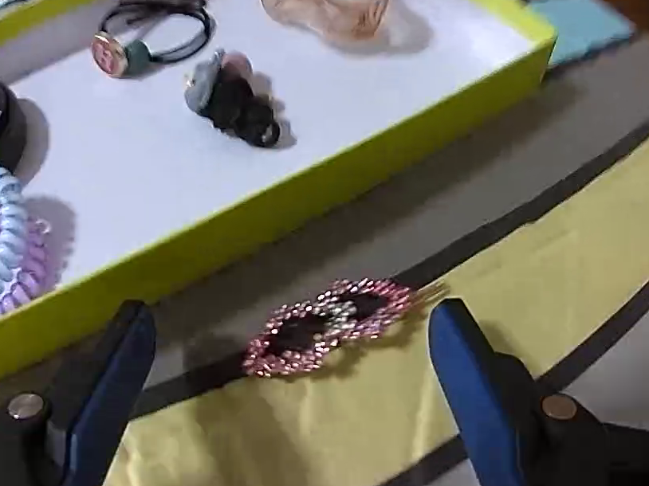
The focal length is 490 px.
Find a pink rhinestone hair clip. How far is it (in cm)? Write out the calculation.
Location: (325, 324)
Edge pixels: (311, 298), (338, 349)
Size in pixels = √((338 − 311)² + (349 − 298)²) = 58 px
True size ≈ 1.6 cm
Distance = focal length × true size / size in pixels = 490 × 1.6 / 58 = 13.5 cm
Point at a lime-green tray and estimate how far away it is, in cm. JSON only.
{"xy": [217, 241], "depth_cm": 13.0}
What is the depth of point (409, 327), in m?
0.133
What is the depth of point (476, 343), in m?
0.094
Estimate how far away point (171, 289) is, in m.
0.137
